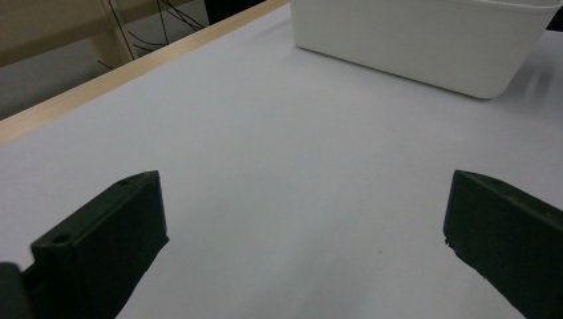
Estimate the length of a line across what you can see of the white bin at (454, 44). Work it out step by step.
Physical size ≈ 24.0 cm
Edges: (307, 49), (531, 49)
Size in the image = 531 - 307 = 224 px
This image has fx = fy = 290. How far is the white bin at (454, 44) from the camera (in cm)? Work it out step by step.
Distance = focal length · physical size / size in the image = 290 · 24.0 / 224 = 31.1 cm
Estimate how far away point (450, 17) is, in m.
0.275
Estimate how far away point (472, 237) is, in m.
0.081
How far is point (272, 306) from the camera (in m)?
0.173
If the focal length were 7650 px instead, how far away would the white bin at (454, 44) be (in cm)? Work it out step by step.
Distance = focal length · physical size / size in the image = 7650 · 24.0 / 224 = 819.6 cm
